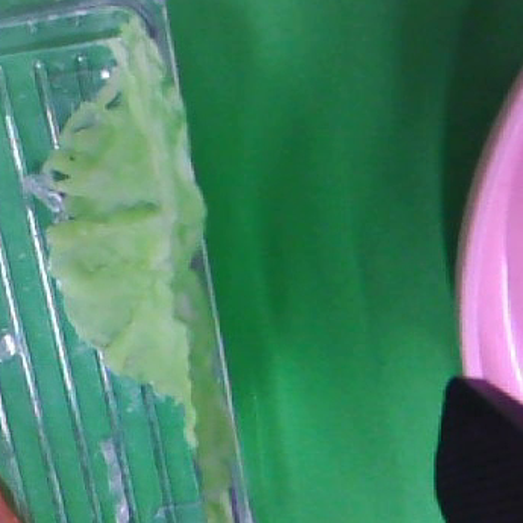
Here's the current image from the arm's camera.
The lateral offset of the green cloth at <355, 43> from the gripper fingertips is 4.2 centimeters right.
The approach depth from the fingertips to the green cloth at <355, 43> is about 8.9 centimeters.
